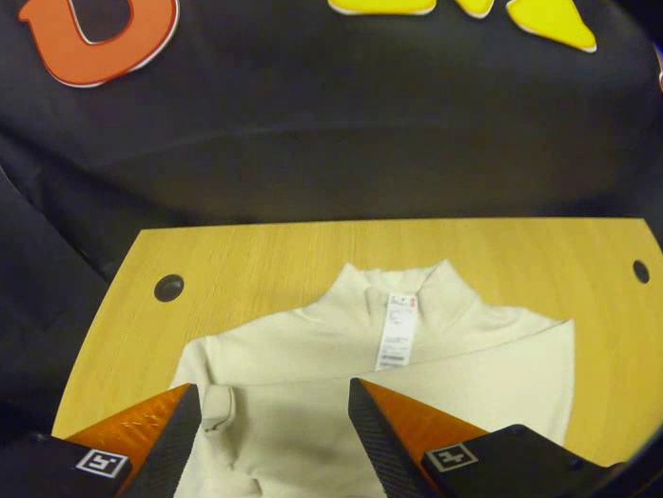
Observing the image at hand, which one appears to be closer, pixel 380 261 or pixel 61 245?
pixel 380 261

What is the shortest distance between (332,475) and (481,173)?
1.616 ft

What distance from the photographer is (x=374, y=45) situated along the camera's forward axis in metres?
0.29

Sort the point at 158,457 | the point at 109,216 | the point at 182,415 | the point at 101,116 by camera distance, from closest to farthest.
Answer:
the point at 158,457, the point at 182,415, the point at 101,116, the point at 109,216

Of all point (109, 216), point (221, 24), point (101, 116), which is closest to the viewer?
point (221, 24)

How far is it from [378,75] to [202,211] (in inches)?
15.69

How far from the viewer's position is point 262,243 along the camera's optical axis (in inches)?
20.00

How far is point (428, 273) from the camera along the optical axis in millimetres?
428

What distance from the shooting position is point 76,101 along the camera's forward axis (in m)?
0.31

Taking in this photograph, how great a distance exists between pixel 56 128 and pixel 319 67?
0.48 meters

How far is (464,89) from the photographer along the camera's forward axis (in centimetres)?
32.5

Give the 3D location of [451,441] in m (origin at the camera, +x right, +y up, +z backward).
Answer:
(0.048, -0.076, -0.083)

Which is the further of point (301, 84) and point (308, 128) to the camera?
point (308, 128)

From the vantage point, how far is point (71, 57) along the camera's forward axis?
243 millimetres

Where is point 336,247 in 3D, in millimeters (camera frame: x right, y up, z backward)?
(8, 3, -489)

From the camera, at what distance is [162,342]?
0.38 meters

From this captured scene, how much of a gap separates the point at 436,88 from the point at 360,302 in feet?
1.10

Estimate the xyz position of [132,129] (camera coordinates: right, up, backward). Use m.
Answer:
(-0.304, 0.220, -0.374)

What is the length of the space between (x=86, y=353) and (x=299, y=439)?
1.255 feet

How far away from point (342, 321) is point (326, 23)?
42.0 centimetres

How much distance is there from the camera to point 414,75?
32.0cm

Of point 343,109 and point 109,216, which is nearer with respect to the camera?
point 343,109

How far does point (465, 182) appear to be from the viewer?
44.6 centimetres
